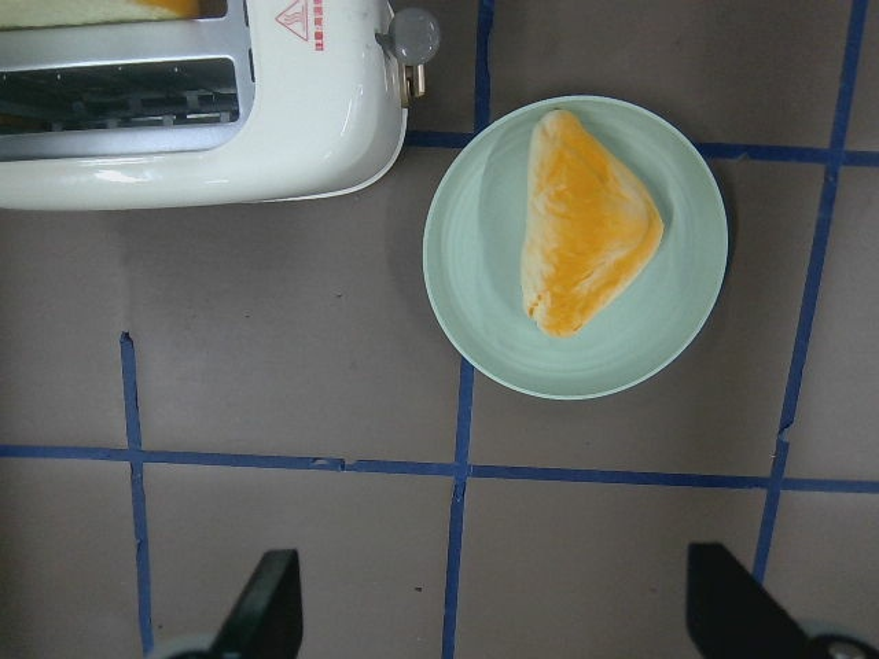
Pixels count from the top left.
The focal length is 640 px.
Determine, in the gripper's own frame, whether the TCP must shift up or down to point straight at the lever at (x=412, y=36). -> up
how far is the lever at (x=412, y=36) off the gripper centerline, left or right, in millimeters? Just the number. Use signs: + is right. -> -26
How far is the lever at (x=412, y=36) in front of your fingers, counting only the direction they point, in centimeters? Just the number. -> 14.5
